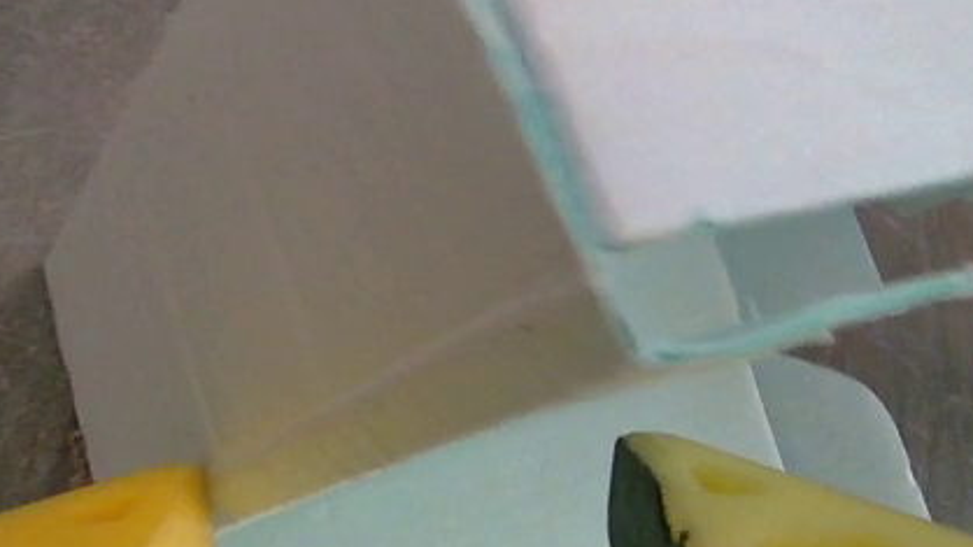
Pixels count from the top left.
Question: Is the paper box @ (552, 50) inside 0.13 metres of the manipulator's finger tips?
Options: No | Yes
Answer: Yes

